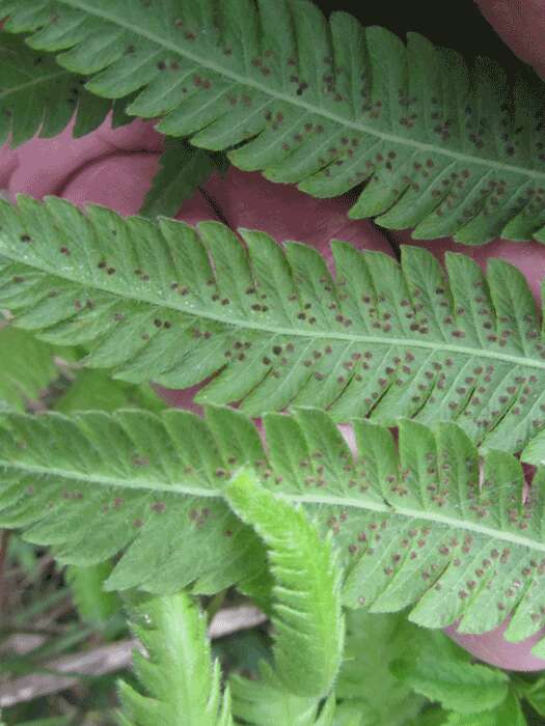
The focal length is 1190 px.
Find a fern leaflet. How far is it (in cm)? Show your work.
Pixel: (296, 589)
Edge pixels: (248, 473), (327, 693)
Apparent size = √((327 − 248)² + (693 − 473)²) = 234 px
Physical size ≈ 3.2 cm
Depth = focal length × physical size / apparent size = 1190 × 3.2 / 234 = 16.3 cm
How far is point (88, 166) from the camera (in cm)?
20.8
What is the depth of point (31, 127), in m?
0.173
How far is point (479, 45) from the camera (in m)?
0.186
